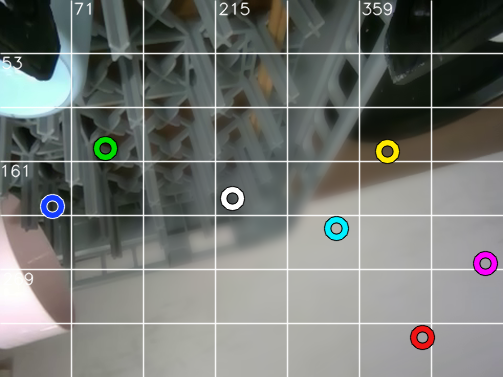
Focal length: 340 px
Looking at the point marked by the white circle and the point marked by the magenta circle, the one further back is the point marked by the magenta circle.
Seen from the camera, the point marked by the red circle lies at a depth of 564 mm.
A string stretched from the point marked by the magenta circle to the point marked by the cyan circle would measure 264 mm.
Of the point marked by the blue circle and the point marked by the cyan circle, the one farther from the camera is the point marked by the cyan circle.
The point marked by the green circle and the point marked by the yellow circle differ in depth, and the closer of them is the point marked by the green circle.
